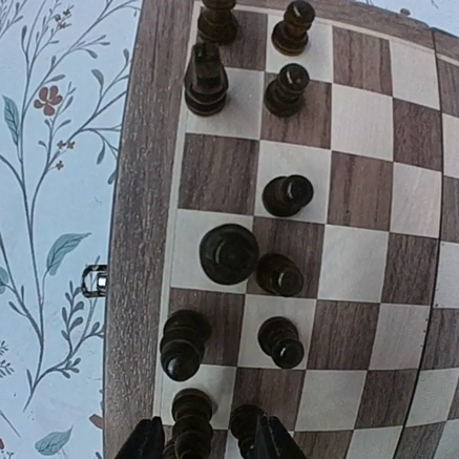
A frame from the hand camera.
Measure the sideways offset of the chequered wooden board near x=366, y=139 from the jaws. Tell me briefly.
That's 7 cm to the right.

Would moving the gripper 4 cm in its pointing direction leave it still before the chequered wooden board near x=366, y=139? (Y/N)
Y

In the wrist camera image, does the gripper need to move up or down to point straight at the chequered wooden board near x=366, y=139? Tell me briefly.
Up, in the image.

